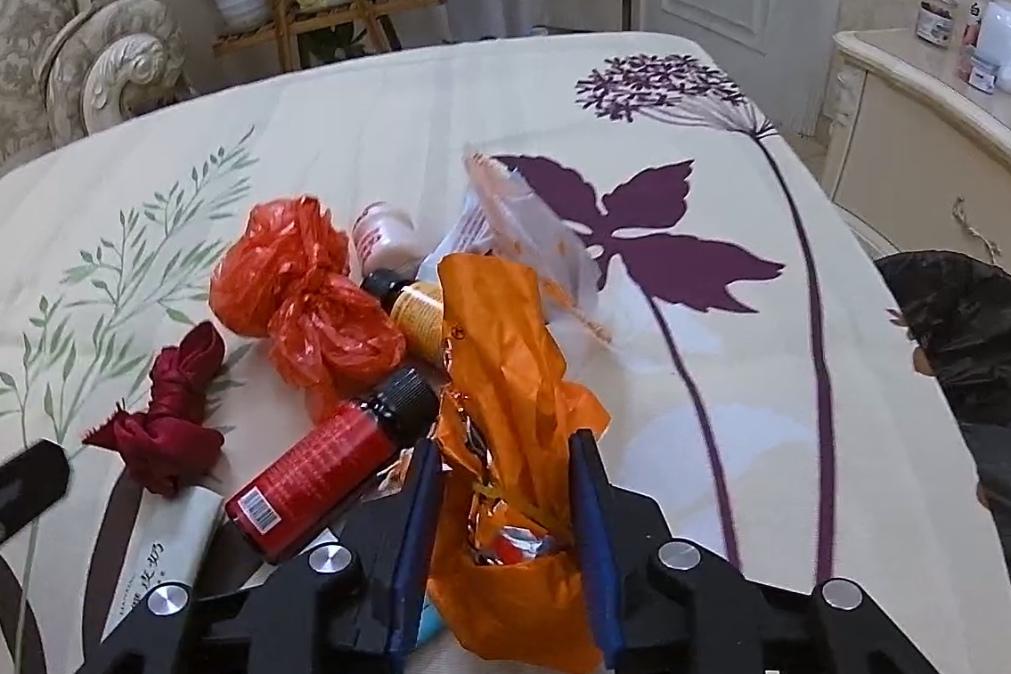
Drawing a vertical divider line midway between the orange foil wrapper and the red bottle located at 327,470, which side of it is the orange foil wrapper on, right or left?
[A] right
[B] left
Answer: A
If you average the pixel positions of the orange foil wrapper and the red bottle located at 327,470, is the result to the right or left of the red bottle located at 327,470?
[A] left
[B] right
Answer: B
